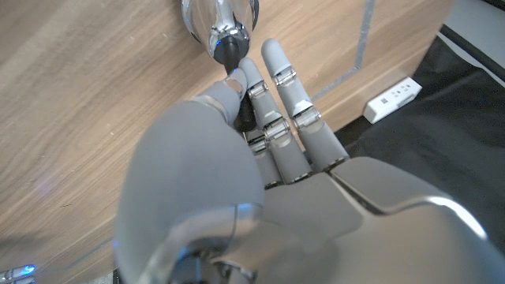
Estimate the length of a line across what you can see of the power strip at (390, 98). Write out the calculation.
Real size: about 6.6 cm
Opposite edges: (385, 91), (397, 108)
Apparent size = sqrt((397 - 385)^2 + (108 - 91)^2) = 21 px
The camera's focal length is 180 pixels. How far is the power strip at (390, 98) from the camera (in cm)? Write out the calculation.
Distance = focal length * real size / apparent size = 180 * 6.6 / 21 = 56.6 cm
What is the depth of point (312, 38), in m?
0.29
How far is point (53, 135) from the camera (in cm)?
23.5
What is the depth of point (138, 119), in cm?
27.0
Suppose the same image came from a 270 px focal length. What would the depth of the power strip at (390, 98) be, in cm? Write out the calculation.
Distance = focal length * real size / apparent size = 270 * 6.6 / 21 = 84.9 cm
